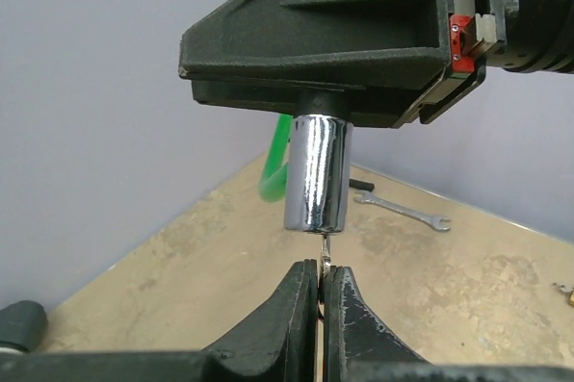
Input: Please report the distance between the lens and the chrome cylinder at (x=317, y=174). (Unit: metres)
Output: Approximately 0.139 m.
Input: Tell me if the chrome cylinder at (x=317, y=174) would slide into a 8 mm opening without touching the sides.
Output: no
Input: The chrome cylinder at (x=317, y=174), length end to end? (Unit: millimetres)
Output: It measures roughly 39 mm.
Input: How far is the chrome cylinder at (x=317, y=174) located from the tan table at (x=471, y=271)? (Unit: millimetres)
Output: About 522 mm.
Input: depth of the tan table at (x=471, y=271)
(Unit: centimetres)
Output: About 61.2 cm.
